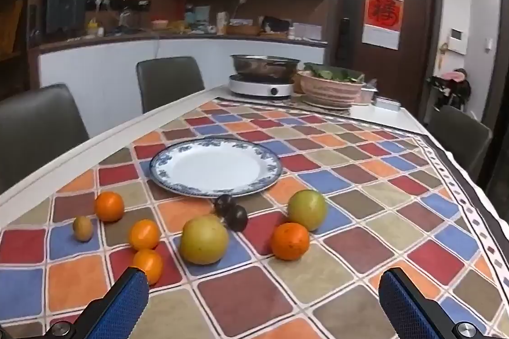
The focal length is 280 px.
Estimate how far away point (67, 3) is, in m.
0.971
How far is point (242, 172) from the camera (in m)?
0.456
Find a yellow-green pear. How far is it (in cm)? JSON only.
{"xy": [204, 240], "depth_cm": 25.3}
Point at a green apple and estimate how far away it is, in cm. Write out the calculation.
Pixel: (306, 210)
Endpoints: (289, 198), (325, 218)
Size in the image = √((325 − 289)² + (218 − 198)²) = 41 px
Physical size ≈ 4.8 cm
Depth = focal length × physical size ÷ size in the image = 280 × 4.8 ÷ 41 = 32.8 cm
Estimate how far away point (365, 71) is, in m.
2.292
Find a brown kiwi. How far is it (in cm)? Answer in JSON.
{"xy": [83, 228], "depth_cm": 26.8}
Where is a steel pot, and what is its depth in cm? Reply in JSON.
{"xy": [262, 74], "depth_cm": 94.3}
